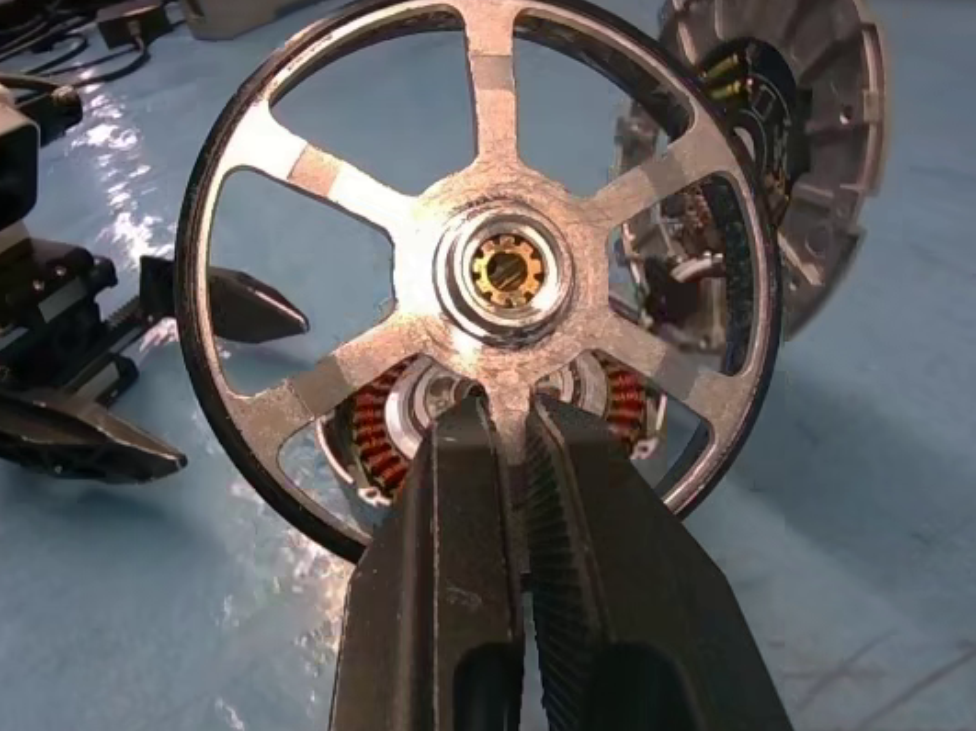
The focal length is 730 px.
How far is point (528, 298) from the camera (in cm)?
9.8
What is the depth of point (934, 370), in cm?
20.8
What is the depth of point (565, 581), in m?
0.07
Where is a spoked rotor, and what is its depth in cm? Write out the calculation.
Position in the image: (502, 309)
Opposite edges: (177, 302), (764, 215)
Apparent span = √((764 − 177)² + (302 − 215)²) = 593 px
Physical span ≈ 8.2 cm
Distance = focal length × physical span / apparent span = 730 × 8.2 / 593 = 10.1 cm
